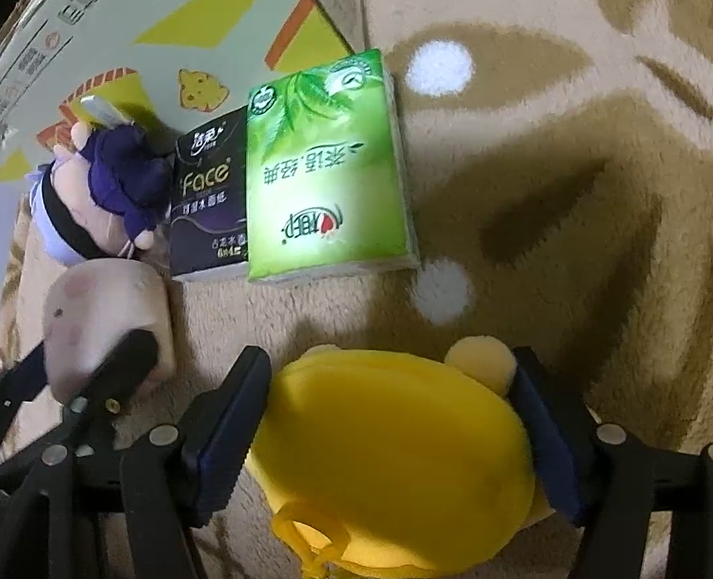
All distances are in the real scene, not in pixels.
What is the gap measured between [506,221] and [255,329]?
10.4 cm

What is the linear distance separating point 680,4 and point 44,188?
0.311 m

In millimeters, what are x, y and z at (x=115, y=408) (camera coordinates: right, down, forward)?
(-89, 46, 128)

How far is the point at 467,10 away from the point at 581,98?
6.5 cm

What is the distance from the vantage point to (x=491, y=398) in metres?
0.091

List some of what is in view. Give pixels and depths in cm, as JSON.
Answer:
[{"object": "beige round rug", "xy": [653, 179], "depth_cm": 10.4}, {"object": "cardboard box", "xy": [137, 2], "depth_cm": 9.4}, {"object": "yellow bear plush", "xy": [395, 457], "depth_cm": 9.0}]

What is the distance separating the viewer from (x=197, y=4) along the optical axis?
0.332 ft

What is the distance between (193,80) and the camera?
5.48 inches

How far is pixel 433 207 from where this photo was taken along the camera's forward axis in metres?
0.136

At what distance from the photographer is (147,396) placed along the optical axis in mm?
189

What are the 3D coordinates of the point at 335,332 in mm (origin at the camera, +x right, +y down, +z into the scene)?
(-8, 16, 147)

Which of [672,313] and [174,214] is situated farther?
[174,214]

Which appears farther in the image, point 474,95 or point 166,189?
point 166,189

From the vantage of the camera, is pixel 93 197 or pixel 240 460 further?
pixel 93 197

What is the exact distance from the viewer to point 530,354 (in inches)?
4.04

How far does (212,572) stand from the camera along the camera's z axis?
0.535 feet

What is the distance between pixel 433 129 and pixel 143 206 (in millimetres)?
128

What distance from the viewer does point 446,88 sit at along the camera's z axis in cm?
13.9
